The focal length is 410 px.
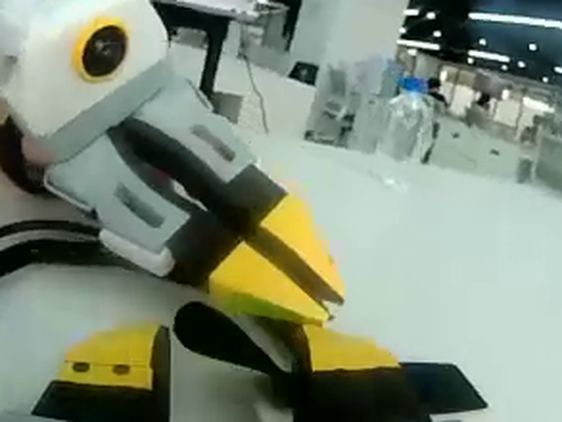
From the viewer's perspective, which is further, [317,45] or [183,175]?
[317,45]

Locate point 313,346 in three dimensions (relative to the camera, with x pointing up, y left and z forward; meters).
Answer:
(-0.035, -0.009, 0.100)

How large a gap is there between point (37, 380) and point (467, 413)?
0.570ft

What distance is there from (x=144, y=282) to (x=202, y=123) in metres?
0.08

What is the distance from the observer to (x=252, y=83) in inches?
79.01

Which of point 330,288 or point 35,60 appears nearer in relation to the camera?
point 35,60

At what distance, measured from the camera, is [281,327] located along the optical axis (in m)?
0.18

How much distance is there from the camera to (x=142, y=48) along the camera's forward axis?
0.435 ft

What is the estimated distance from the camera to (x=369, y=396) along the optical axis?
3.02 inches

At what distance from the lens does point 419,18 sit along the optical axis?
4.82 meters

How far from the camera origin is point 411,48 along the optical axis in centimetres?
485.2

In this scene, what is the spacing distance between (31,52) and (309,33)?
5072 mm

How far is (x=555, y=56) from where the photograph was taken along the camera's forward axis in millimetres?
4381

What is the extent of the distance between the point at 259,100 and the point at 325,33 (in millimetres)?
2969

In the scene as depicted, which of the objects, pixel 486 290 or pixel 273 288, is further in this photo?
pixel 486 290

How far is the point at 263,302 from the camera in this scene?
15.4 centimetres

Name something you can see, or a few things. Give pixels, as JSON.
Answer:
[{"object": "water bottle", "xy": [409, 117]}]

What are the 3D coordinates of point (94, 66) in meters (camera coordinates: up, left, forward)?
(0.047, 0.063, 0.121)
